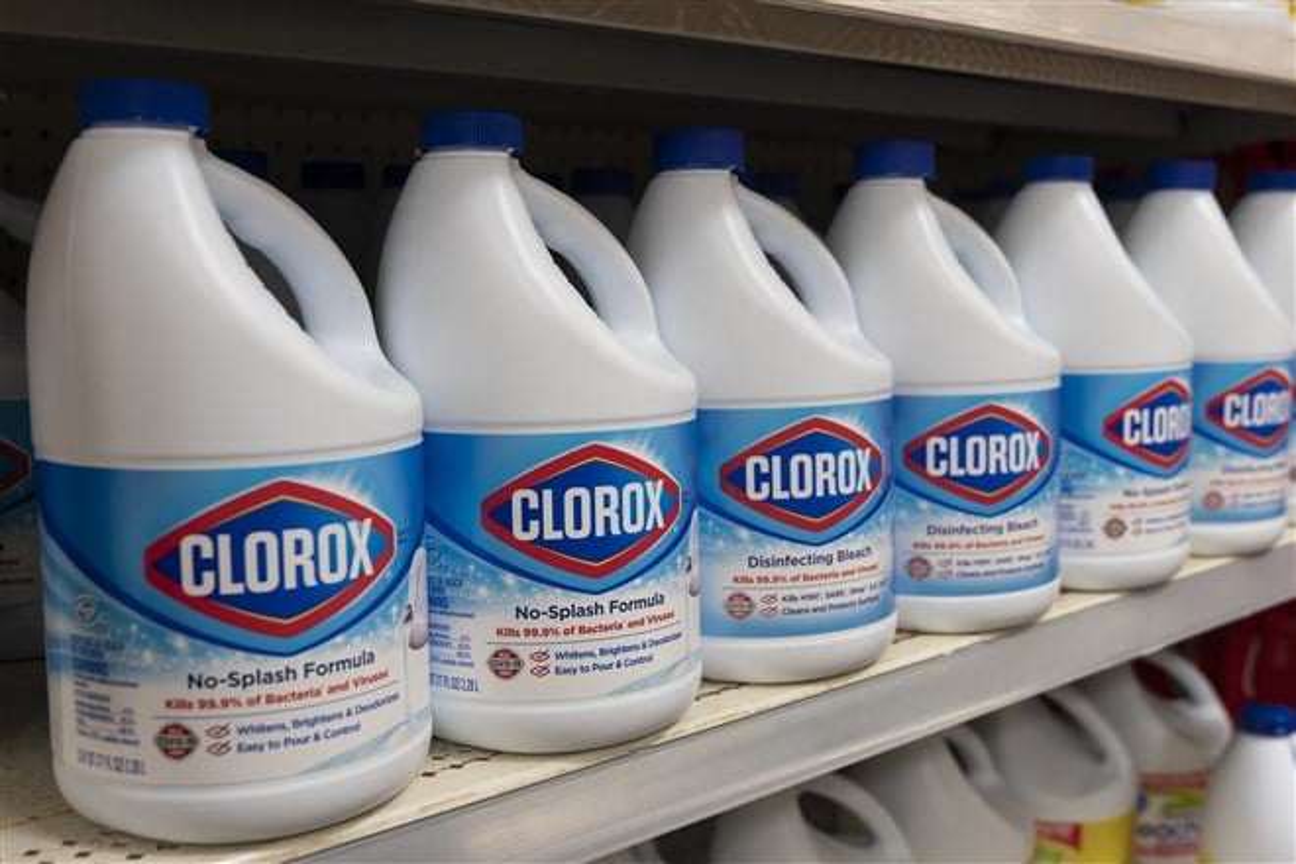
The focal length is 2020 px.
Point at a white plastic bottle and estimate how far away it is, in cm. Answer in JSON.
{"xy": [216, 497], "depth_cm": 72.9}
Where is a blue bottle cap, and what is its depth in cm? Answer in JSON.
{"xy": [144, 103], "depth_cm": 74.1}
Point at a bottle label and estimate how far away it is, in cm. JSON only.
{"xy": [232, 615], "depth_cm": 73.7}
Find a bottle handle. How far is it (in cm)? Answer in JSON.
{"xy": [299, 262], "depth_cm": 79.0}
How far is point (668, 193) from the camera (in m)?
0.932
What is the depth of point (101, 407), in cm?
72.7
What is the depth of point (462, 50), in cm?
104.1
